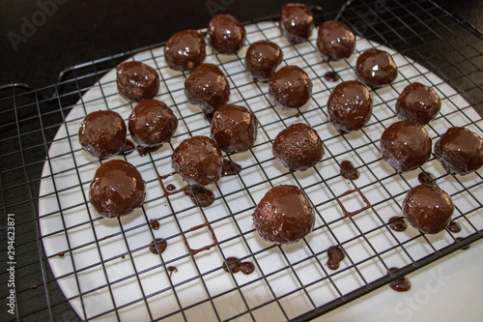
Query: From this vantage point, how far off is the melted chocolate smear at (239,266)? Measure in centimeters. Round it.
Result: 35 centimeters.
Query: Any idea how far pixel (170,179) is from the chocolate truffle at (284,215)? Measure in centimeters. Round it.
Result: 8 centimeters.
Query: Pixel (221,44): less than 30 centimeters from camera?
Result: No.
